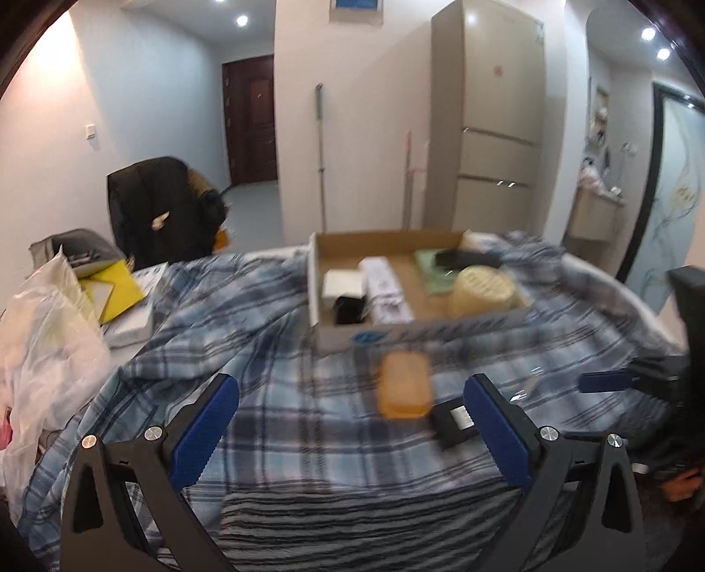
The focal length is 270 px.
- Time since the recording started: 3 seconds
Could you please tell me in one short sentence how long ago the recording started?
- The recording started 3 seconds ago.
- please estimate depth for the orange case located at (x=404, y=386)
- Roughly 204 millimeters from the viewpoint.
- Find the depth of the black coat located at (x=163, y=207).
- Around 1037 millimeters.
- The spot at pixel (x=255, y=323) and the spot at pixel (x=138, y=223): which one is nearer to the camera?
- The spot at pixel (x=255, y=323) is nearer the lens.
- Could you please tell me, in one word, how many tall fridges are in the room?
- One
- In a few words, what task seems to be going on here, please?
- Sorting small items on a table
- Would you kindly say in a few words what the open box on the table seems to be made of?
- Brown cardboard
